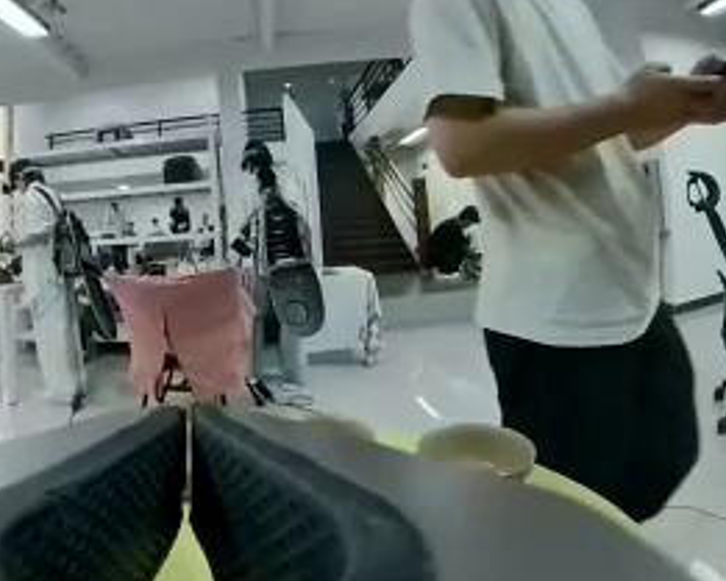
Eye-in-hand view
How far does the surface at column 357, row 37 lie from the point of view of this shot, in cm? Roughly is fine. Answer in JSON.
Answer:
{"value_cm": 382}
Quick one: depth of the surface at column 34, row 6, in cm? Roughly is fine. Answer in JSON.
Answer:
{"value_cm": 200}
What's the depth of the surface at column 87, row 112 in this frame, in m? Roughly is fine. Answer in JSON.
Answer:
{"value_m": 3.99}
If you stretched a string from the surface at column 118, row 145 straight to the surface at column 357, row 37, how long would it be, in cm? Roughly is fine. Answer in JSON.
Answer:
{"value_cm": 258}
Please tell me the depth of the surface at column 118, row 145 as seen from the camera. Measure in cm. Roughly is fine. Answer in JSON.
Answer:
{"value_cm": 306}
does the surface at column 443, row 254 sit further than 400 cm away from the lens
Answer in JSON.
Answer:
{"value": true}
